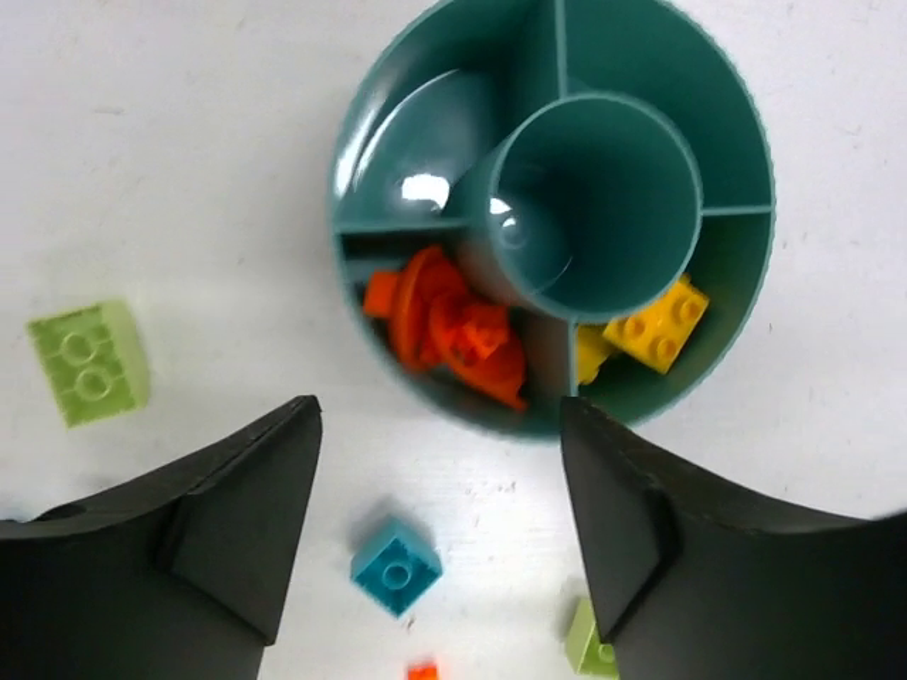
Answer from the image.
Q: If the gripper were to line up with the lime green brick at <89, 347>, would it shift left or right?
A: Left
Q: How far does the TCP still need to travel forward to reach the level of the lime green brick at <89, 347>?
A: 2.5 in
